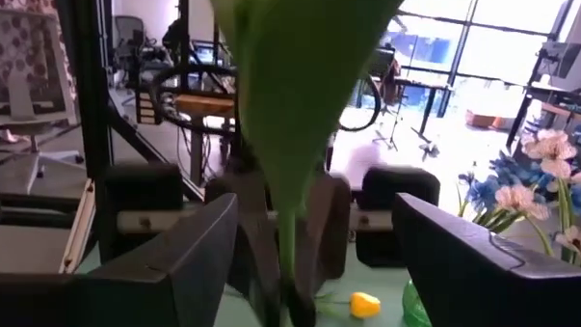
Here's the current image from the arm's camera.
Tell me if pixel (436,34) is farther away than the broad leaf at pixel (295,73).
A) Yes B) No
A

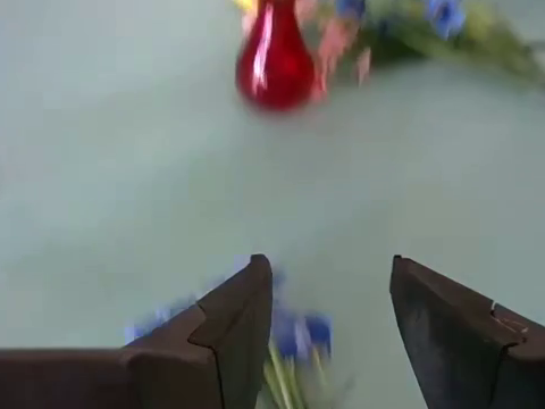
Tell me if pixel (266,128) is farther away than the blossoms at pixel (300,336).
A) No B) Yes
B

